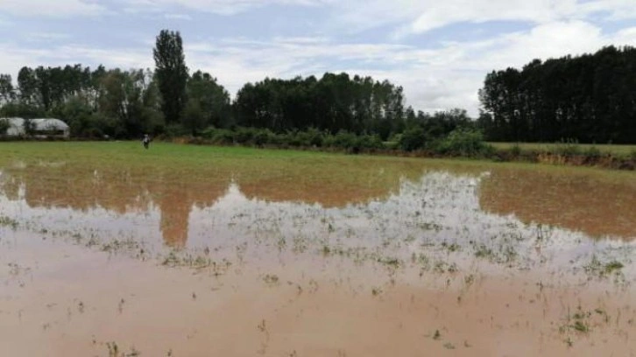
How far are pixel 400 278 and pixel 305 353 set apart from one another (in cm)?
264

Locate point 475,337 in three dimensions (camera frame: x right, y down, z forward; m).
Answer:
(1.59, 1.61, 5.07)

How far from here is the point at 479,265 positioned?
7750 mm

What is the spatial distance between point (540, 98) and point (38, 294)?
5795 centimetres

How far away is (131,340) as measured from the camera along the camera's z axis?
4.82m

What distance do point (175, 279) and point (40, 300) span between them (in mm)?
1584

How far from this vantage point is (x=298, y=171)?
78.2 feet

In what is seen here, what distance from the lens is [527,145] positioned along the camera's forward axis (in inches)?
1491

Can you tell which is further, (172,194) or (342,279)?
(172,194)

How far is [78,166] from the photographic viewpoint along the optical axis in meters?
23.4

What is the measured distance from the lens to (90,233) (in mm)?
9469

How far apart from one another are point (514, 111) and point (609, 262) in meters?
56.2

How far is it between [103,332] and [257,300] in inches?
68.0

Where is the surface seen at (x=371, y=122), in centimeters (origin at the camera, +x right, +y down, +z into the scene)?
(796, -822, 7394)

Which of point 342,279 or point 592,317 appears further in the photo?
point 342,279

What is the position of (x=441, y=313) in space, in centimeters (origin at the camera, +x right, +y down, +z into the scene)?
(140, 153, 567)

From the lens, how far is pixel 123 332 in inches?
197

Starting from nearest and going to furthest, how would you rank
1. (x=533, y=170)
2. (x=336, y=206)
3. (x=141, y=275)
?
(x=141, y=275), (x=336, y=206), (x=533, y=170)

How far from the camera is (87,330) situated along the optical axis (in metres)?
5.04

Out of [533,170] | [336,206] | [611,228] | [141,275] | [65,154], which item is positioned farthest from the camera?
[65,154]

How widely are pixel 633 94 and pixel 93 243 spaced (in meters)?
50.7

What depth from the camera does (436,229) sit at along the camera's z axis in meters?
10.5

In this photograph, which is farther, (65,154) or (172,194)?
(65,154)
